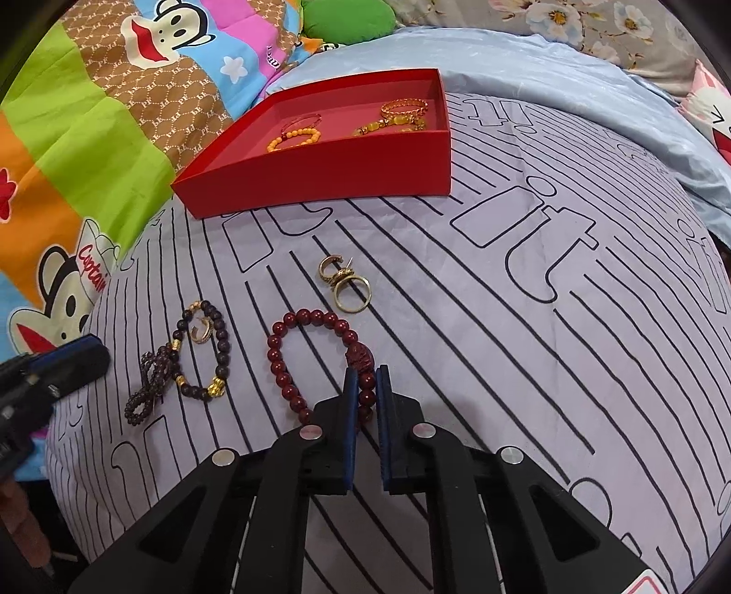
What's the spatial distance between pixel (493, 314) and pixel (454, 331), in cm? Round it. 2 centimetres.
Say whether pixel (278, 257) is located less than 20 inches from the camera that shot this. Yes.
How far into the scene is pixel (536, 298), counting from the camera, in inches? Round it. 5 inches.
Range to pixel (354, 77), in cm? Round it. 30 centimetres.
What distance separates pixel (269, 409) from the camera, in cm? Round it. 13 centimetres.
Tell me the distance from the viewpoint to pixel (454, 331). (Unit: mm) 133 millimetres.
